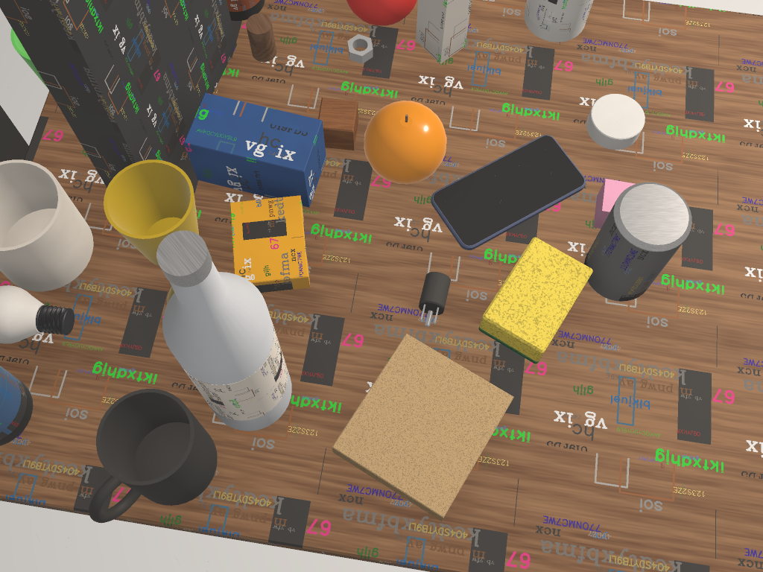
is the block at (x=339, y=123) further away than 100 centimetres from cam
=> no
How far back from the lens is the bulb at (x=30, y=316) in cm? Leave out the unit.
=> 76.9
closer one? the plug at (x=434, y=296) / the surface at (x=167, y=534)
=> plug at (x=434, y=296)
What depth would a depth sensor at the camera report for the surface at (x=22, y=194) in cm? Leave out the unit.
=> 81.9
